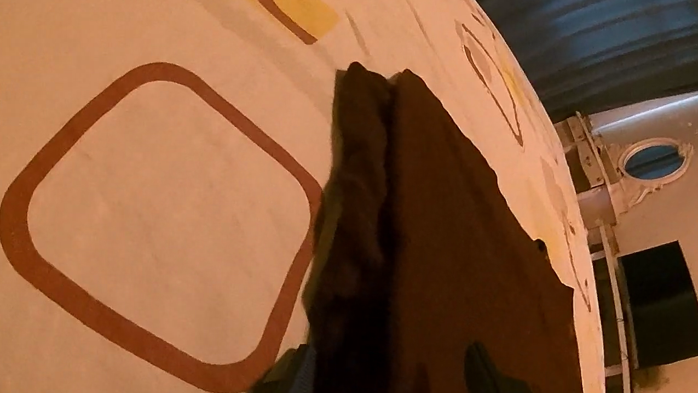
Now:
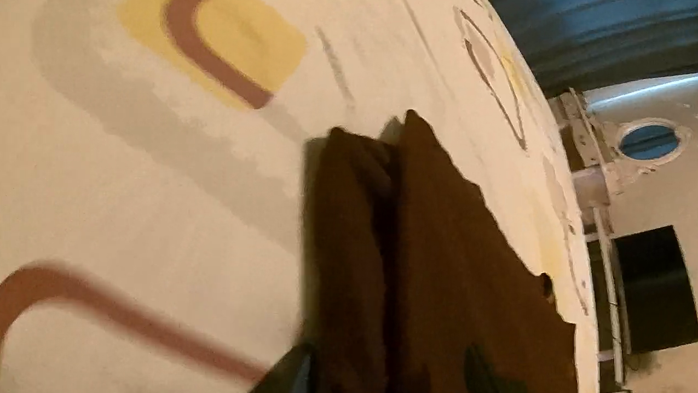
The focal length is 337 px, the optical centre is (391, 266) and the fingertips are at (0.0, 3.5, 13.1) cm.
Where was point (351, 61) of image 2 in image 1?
[370, 36]
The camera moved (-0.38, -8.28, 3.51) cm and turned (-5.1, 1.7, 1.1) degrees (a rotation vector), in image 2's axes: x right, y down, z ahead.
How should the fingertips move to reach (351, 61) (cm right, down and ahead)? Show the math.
In image 1: (370, 36)
Lens distortion: too large to triangulate
Depth ~ 17.0 cm
Right of the camera ~ -2.3 cm
Down from the camera ~ -12.0 cm
Offset = (right, down, depth) - fingertips = (-2.3, -12.0, 17.0) - (0.0, 3.5, 13.1) = (-2.3, -15.5, 3.9) cm
Between the fingers? no
